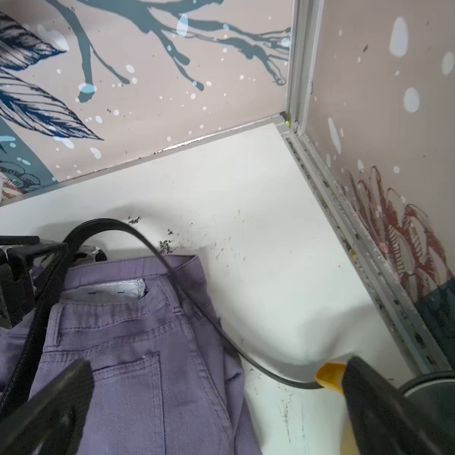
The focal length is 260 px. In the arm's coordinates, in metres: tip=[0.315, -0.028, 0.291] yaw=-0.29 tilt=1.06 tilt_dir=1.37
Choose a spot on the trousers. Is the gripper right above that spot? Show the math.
Trousers: pixel (131, 355)
Spot straight below the gripper: (253, 398)
Offset right in the picture ≈ -0.134 m
Offset up in the picture ≈ 0.035 m
Picture right, in the arm's axes = (cos(yaw), sin(yaw)) = (cos(-0.29), sin(-0.29)) = (0.958, -0.286)
Picture up, in the arm's axes = (-sin(yaw), cos(yaw)) = (0.286, 0.958)
Move = offset right * picture right + offset up * picture up = -0.134 * (0.958, -0.286) + 0.035 * (0.286, 0.958) = (-0.118, 0.072) m
New position = tip + move = (0.315, -0.028) + (-0.118, 0.072) = (0.197, 0.044) m
Distance to move = sqrt((-0.118)^2 + 0.072^2) = 0.138 m
Lined up (within 0.02 m)? 0.138 >= 0.02, so no
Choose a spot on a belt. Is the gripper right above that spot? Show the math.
Belt: pixel (108, 224)
Spot straight below the gripper: (253, 398)
Offset right in the picture ≈ -0.249 m
Offset up in the picture ≈ 0.250 m
Picture right, in the arm's axes = (cos(yaw), sin(yaw)) = (cos(-0.29), sin(-0.29)) = (0.958, -0.286)
Picture up, in the arm's axes = (-sin(yaw), cos(yaw)) = (0.286, 0.958)
Move = offset right * picture right + offset up * picture up = -0.249 * (0.958, -0.286) + 0.250 * (0.286, 0.958) = (-0.167, 0.311) m
New position = tip + move = (0.315, -0.028) + (-0.167, 0.311) = (0.148, 0.283) m
Distance to move = sqrt((-0.167)^2 + 0.311^2) = 0.353 m
Lined up (within 0.02 m)? 0.353 >= 0.02, so no
